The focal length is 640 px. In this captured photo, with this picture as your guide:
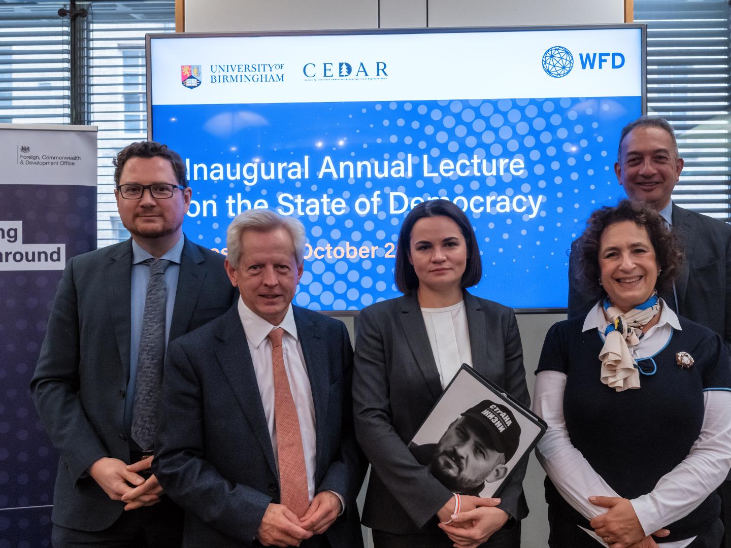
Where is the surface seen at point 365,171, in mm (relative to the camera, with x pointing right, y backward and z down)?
(4, -3125, -500)

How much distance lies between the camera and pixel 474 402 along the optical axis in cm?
180

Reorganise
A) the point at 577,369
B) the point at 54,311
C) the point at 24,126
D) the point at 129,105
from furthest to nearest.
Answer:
1. the point at 129,105
2. the point at 24,126
3. the point at 54,311
4. the point at 577,369

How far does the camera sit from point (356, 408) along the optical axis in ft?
6.38

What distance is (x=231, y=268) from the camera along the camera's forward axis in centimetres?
195

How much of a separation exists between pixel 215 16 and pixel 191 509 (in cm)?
261

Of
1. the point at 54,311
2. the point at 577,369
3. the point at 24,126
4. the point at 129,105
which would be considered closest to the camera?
the point at 577,369

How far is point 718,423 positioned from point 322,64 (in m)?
2.35

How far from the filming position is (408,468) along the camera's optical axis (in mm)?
1821

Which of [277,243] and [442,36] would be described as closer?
[277,243]

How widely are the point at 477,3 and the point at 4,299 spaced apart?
2.65m

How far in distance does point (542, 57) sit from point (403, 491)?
2.22 meters

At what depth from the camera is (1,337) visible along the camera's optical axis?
8.97ft

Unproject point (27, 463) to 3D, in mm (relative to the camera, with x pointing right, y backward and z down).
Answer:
(-1400, -2746, 786)

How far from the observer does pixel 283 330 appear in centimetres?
195

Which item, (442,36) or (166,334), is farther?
(442,36)

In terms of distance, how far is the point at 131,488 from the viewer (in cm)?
198

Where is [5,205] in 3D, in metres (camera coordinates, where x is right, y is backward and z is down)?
(-1.49, -2.75, -0.28)

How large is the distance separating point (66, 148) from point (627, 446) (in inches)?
97.2

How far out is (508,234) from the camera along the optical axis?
3.07m

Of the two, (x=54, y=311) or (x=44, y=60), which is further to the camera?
(x=44, y=60)

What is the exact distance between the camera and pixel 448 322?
1997mm

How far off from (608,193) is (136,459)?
92.5 inches
